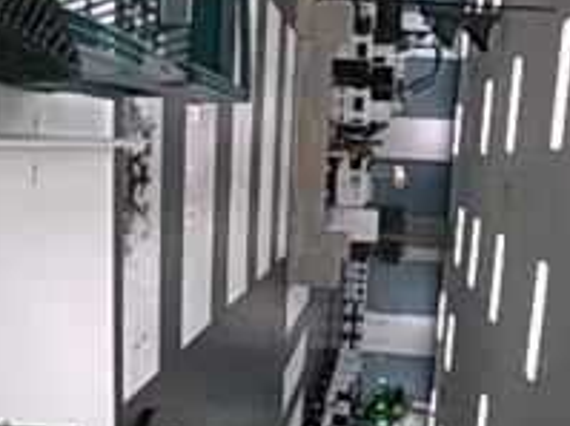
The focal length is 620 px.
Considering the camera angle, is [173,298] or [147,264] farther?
[173,298]

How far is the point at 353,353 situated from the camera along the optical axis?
11.70 m

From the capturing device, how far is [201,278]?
3559mm

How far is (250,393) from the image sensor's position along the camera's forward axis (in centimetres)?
509.2

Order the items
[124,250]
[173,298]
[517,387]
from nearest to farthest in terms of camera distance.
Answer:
[124,250] → [173,298] → [517,387]

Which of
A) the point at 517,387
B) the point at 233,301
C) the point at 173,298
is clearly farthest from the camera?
the point at 517,387

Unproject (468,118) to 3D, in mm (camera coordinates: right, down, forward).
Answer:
(3109, -1592, 10527)

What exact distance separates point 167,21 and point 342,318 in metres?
12.01

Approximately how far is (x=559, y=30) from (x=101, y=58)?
6980 millimetres

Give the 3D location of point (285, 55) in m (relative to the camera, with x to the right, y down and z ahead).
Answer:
(0.006, -1.424, 5.758)

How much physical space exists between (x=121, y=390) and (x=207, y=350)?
128.3 centimetres

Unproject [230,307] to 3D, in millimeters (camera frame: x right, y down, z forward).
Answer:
(-370, 655, 4263)

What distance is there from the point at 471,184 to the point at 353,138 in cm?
224.5

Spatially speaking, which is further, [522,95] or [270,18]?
[522,95]

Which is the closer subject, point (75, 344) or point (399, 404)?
point (75, 344)

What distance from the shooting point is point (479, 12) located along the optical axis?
6.05 meters

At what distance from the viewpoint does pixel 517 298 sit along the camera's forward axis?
23.154ft

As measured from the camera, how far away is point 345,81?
9065mm

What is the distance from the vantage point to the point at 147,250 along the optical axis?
2725mm

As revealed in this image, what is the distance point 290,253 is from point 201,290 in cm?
320.3

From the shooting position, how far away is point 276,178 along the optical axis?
569.2 cm

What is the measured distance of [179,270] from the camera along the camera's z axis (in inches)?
124.86

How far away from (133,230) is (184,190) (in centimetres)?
63.8
